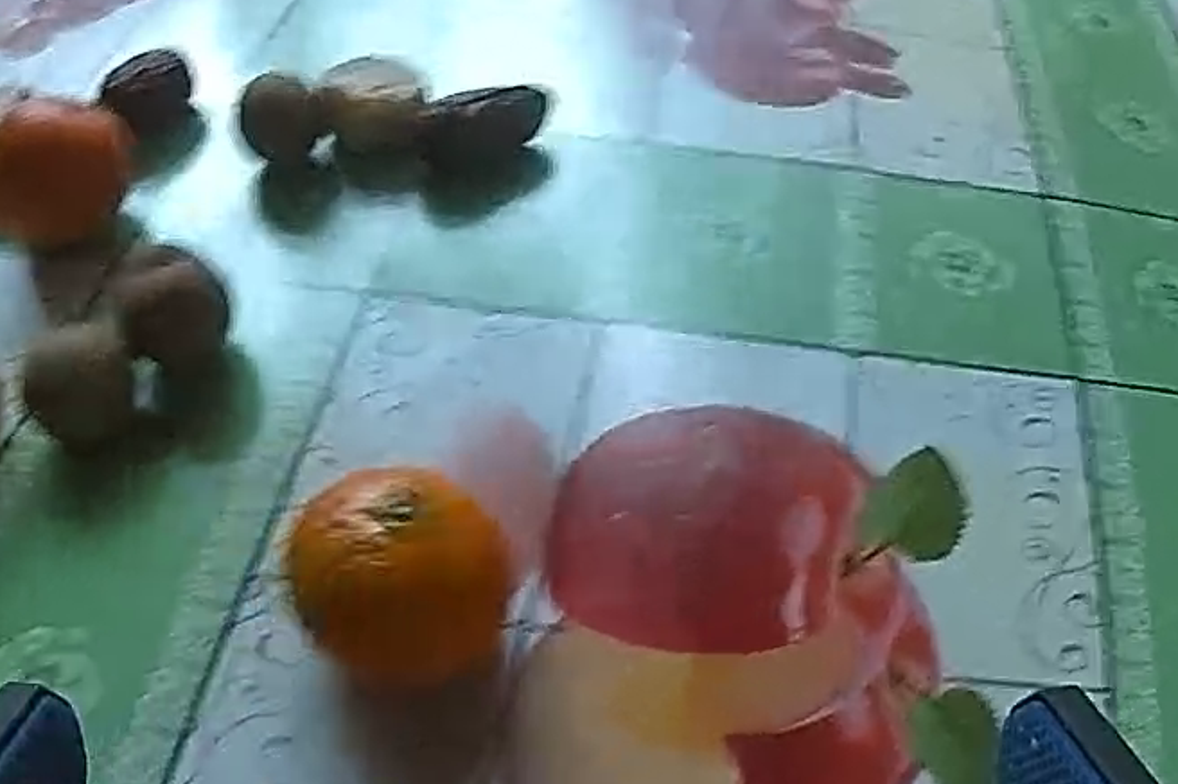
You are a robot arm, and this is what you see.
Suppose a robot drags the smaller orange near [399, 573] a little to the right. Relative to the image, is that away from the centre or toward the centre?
toward the centre
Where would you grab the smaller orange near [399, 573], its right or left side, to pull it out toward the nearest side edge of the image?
left
